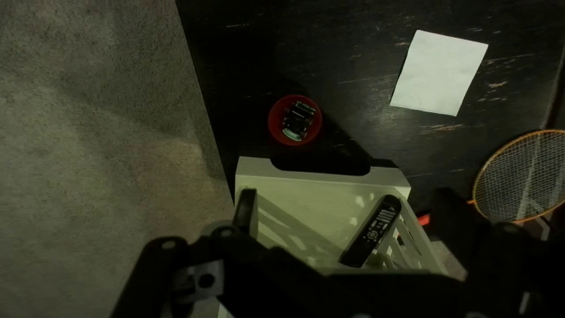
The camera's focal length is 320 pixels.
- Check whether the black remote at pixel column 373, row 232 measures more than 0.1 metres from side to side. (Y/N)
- N
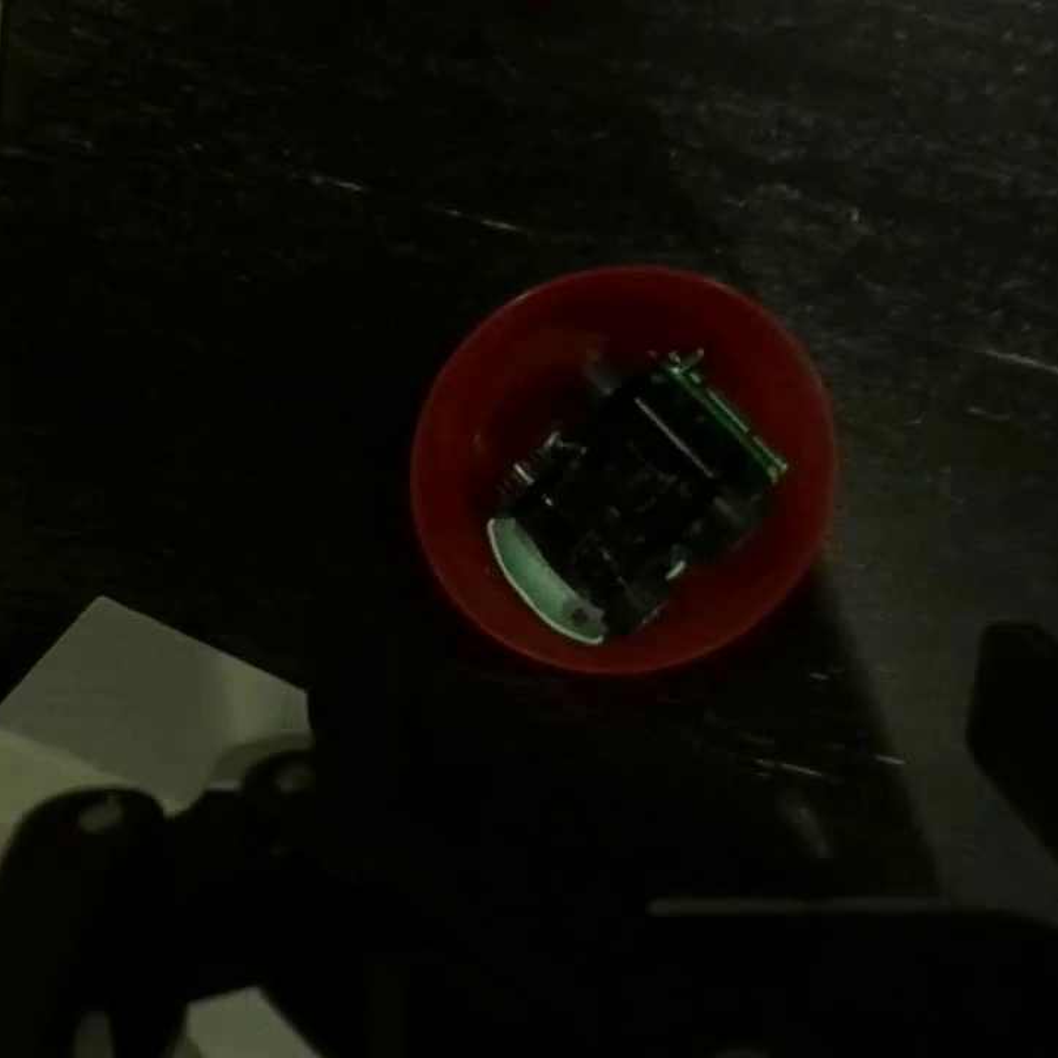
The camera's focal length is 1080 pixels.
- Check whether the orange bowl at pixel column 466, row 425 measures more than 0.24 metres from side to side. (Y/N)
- N
